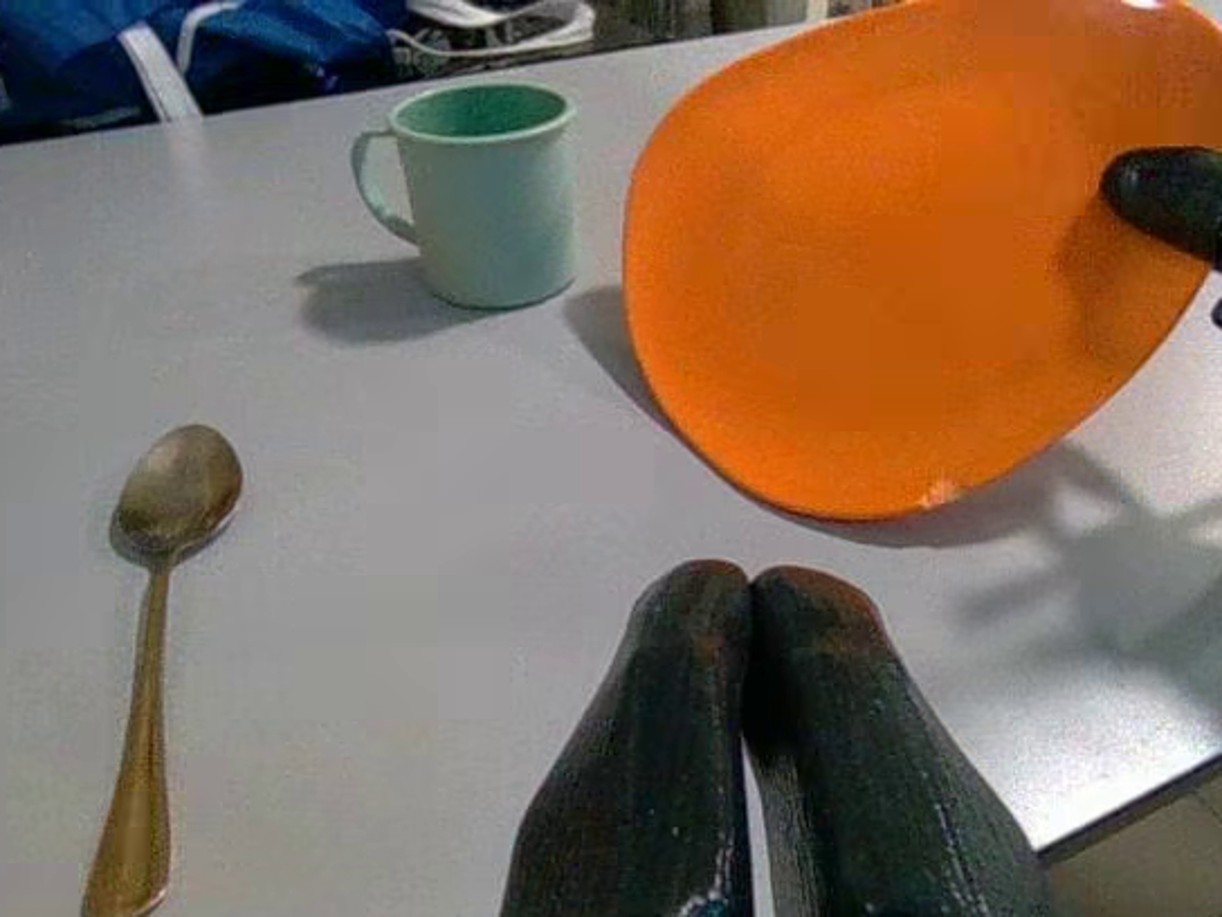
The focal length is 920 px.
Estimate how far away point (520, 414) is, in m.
0.367
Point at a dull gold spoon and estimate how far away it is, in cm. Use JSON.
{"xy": [183, 488], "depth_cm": 31.6}
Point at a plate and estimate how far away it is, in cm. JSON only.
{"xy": [886, 286], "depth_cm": 35.3}
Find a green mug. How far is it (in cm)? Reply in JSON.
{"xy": [481, 147], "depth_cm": 38.2}
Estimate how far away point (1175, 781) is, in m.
0.242
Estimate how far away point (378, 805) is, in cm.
23.5
